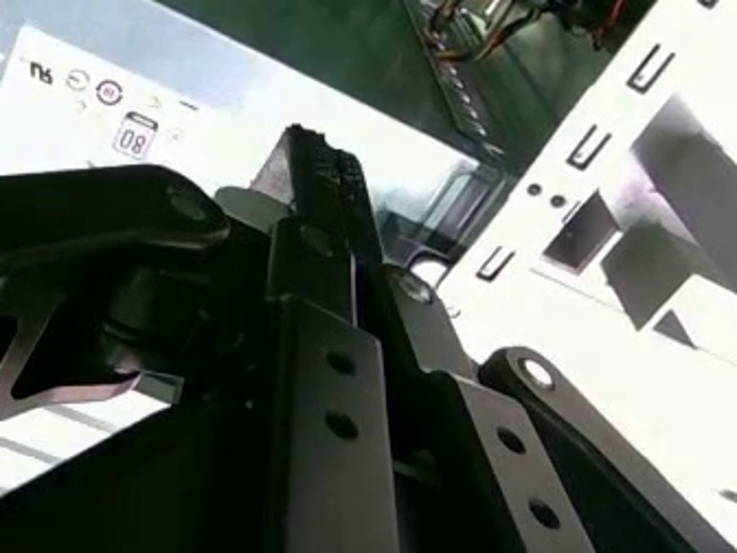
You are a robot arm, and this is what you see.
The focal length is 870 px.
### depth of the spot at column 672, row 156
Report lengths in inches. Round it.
16 inches

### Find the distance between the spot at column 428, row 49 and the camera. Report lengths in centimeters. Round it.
29 centimeters

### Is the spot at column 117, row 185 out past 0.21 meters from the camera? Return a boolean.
false

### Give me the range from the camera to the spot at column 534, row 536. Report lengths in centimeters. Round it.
8 centimeters

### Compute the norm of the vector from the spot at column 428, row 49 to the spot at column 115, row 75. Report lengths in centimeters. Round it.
12 centimeters

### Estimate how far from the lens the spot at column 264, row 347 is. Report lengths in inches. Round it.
4 inches

